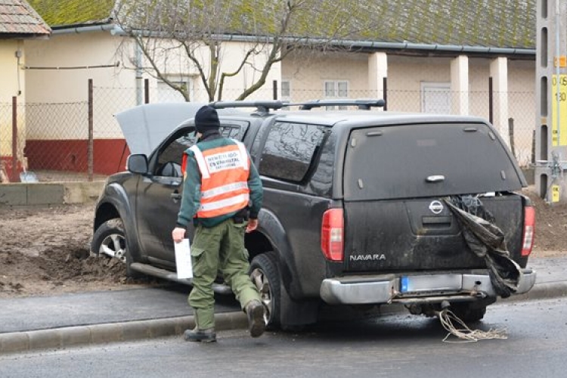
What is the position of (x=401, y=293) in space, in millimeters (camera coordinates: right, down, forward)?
(909, 804, 9375)

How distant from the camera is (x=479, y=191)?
9781mm

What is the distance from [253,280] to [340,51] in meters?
16.8

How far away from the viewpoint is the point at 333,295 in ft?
30.1

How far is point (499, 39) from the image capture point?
96.7 feet

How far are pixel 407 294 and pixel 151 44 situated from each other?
14.1 meters

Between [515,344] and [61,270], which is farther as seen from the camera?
[61,270]

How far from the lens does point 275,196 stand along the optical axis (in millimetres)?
9992

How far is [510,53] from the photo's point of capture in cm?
2902

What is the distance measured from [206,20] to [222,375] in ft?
40.5

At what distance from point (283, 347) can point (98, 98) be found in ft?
50.1

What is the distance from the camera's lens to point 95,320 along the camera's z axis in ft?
32.9

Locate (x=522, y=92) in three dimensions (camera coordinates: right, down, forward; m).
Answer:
(6.00, -2.42, 30.58)

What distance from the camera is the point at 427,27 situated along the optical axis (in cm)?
2872

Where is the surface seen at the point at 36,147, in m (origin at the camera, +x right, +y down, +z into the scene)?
(-4.91, -0.83, 24.25)

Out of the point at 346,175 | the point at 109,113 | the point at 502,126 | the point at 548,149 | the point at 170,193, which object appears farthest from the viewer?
the point at 502,126

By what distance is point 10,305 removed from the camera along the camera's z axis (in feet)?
35.7

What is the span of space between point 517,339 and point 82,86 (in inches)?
641

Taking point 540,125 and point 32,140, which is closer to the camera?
point 540,125

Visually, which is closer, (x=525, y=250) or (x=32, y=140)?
(x=525, y=250)

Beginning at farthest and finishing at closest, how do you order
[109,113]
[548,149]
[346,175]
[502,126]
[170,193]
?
[502,126]
[109,113]
[548,149]
[170,193]
[346,175]

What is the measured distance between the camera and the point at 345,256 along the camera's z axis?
30.3ft

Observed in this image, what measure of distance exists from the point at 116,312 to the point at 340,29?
15.8 m
